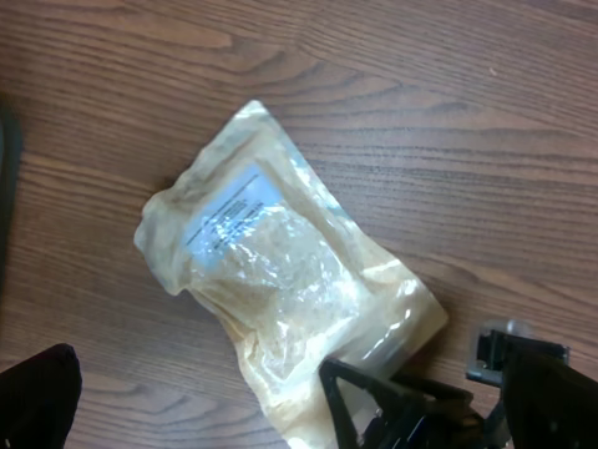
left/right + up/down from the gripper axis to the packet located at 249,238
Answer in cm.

Left 2.7 cm, down 6.9 cm

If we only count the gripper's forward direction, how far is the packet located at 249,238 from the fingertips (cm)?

~19.6 cm

